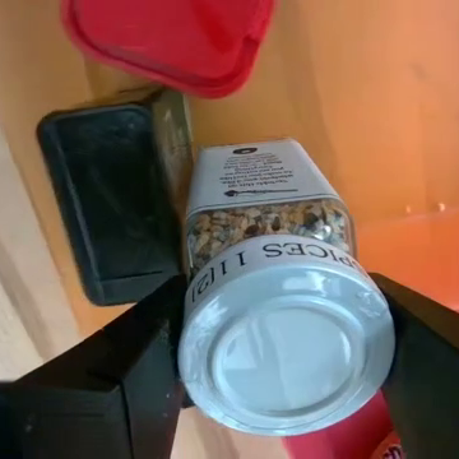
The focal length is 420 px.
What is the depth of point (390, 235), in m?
0.210
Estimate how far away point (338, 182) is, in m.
0.202
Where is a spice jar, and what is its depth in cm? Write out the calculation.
Pixel: (286, 352)
Edge pixels: (190, 286), (375, 286)
Apparent size = 375 - 190 = 185 px
True size ~ 3.8 cm
Depth = focal length * true size / apparent size = 420 * 3.8 / 185 = 8.6 cm
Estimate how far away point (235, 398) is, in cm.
8.7
